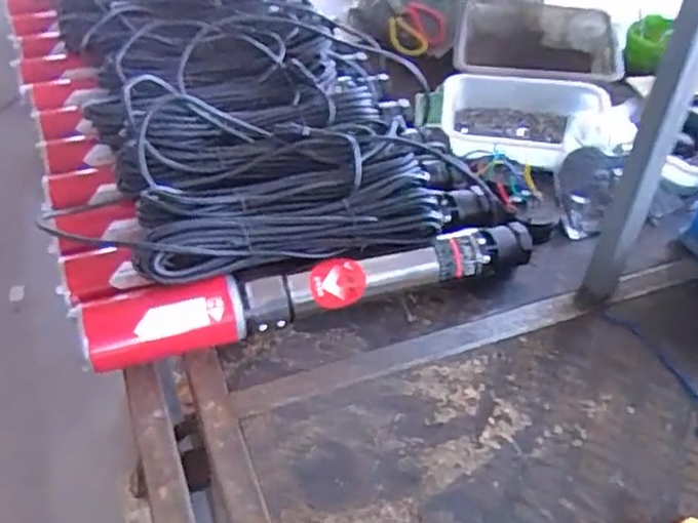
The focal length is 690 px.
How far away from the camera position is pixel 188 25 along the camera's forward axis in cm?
109.6

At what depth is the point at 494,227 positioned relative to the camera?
34.42 inches

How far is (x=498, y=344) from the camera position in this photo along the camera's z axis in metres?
0.806

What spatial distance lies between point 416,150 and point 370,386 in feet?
1.078

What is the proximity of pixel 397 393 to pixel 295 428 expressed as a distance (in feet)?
0.394

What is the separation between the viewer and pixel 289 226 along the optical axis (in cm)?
77.9

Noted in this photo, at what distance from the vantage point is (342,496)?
663mm

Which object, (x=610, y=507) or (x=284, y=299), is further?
(x=284, y=299)

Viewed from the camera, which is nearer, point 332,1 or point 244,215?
point 244,215

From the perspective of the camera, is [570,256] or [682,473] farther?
[570,256]

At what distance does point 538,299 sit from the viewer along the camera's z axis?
0.860m

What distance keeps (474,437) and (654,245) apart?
0.443 m

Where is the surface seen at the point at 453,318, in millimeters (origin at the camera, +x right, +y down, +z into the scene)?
(124, 68, 824)

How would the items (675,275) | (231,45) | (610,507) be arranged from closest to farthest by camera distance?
(610,507) < (675,275) < (231,45)

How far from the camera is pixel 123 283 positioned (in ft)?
2.517

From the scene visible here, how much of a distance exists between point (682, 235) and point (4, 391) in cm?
174.0

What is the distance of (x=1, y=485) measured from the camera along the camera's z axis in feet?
5.810

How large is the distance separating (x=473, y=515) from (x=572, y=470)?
0.387 ft

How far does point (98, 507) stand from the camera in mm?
1749

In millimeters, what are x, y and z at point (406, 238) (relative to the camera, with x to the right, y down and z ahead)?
(69, -27, 821)

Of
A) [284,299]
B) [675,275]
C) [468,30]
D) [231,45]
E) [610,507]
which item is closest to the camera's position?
[610,507]

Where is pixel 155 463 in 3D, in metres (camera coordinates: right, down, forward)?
(-0.190, 0.198, 0.680)

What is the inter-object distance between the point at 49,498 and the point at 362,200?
1394 millimetres
